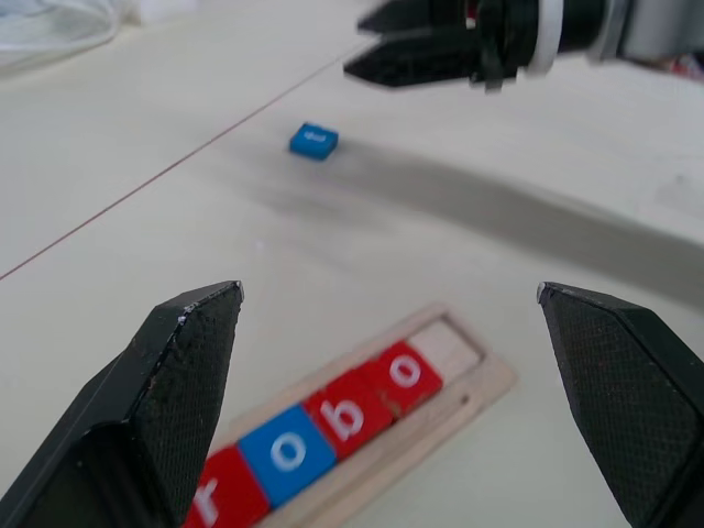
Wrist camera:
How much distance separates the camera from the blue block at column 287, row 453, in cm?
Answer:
18.1 centimetres, roughly.
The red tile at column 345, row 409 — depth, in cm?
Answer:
Approximately 19.7 centimetres.
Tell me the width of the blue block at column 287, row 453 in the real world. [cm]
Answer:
3.0 centimetres, roughly.
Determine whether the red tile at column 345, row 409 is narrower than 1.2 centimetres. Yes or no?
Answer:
No.
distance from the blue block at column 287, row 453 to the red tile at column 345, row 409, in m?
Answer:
My estimate is 0.032 metres.
